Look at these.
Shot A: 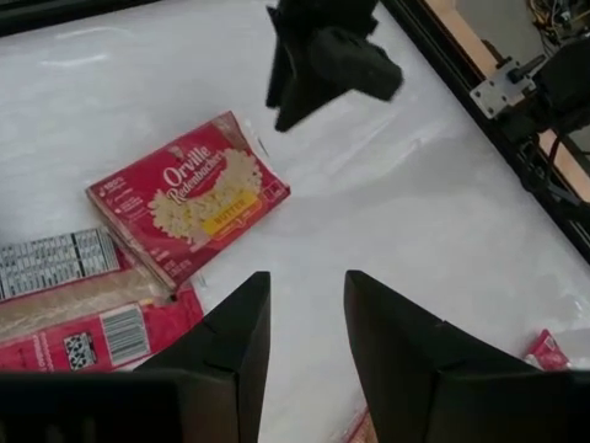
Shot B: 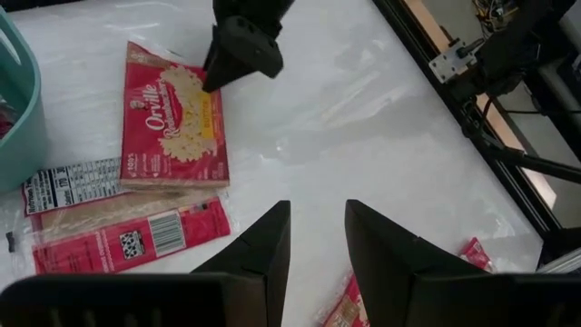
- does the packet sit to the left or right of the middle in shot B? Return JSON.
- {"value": "left"}
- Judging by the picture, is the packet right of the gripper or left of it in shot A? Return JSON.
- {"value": "left"}
